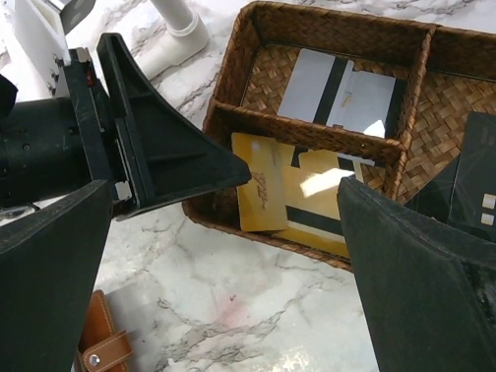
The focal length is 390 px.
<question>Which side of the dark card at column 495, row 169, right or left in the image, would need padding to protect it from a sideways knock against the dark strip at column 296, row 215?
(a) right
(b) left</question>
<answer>(b)</answer>
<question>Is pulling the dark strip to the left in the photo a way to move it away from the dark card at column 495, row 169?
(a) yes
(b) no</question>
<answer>(a)</answer>
